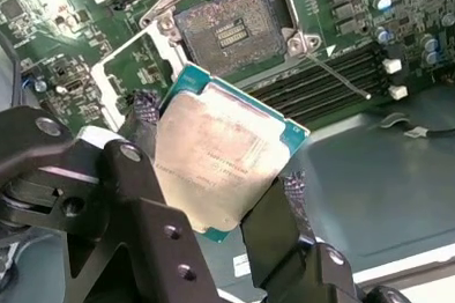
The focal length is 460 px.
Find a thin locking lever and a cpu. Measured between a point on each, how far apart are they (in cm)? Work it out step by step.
Thin locking lever: at (357, 88), depth ~ 31.2 cm
Cpu: at (226, 163), depth ~ 14.4 cm
Difference across the image ~ 12.5 cm
Depth difference = 31.2 - 14.4 = 16.8 cm
Total distance = sqrt(difference across the image**2 + depth difference**2) = sqrt(12.5**2 + 16.8**2) = 20.9 cm
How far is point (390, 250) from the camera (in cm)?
22.8
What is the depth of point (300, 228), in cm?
12.9
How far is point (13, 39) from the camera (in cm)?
30.2
